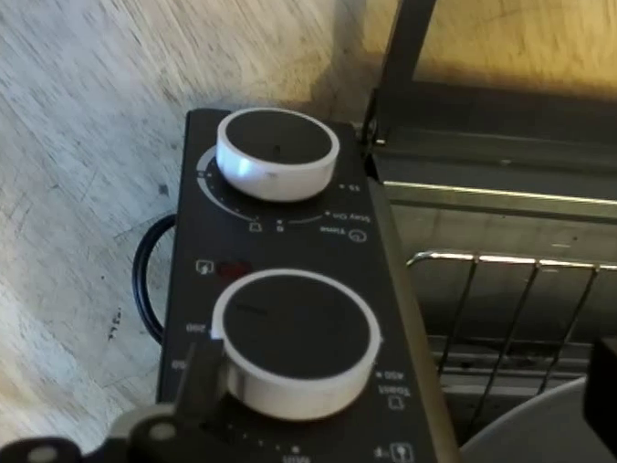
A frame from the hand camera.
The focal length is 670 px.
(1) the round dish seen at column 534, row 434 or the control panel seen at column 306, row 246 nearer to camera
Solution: the control panel
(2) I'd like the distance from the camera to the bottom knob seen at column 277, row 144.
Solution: 9 inches
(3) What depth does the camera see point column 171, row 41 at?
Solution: 11 inches
